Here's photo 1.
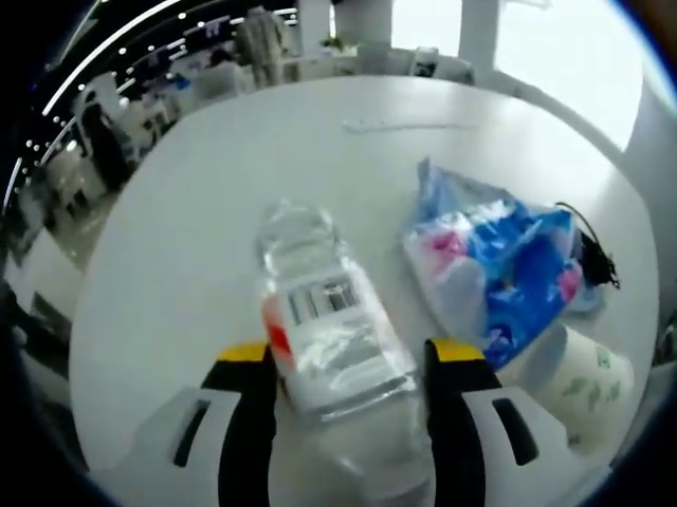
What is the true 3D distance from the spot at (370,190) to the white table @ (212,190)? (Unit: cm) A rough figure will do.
18 cm
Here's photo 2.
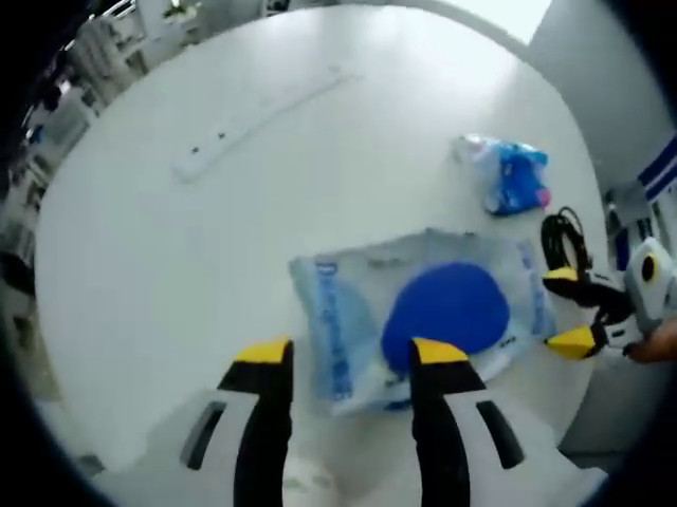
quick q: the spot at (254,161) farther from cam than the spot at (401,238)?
Yes
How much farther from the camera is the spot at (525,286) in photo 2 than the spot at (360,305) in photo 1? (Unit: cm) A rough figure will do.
7 cm
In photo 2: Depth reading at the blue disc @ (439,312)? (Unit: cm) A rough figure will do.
14 cm
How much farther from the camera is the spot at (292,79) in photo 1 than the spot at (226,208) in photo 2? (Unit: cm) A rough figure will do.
202 cm
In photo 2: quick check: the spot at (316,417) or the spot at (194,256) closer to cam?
The spot at (316,417)
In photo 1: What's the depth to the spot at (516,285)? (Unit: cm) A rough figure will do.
11 cm
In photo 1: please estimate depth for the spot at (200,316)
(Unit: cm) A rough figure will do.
13 cm
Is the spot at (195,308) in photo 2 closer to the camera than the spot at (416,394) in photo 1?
No
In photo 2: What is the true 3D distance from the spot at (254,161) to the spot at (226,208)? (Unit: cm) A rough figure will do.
5 cm
